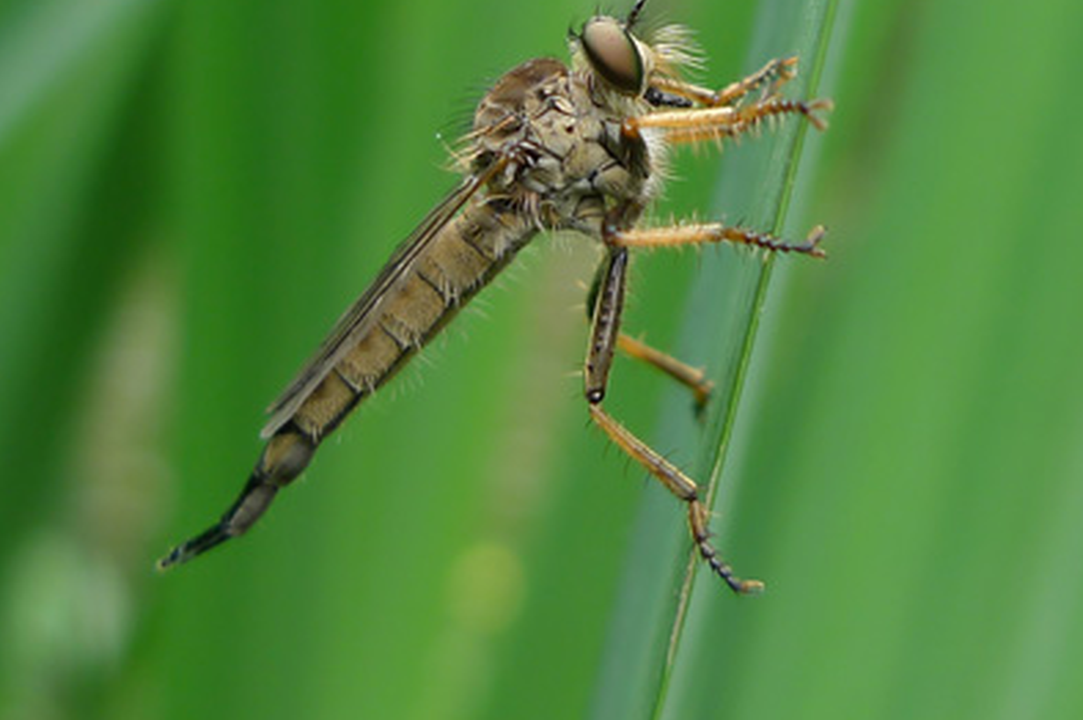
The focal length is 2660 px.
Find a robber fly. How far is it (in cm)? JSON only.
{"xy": [518, 196], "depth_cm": 6.3}
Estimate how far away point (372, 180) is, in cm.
6.0
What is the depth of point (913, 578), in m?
0.044
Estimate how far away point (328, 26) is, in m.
0.059
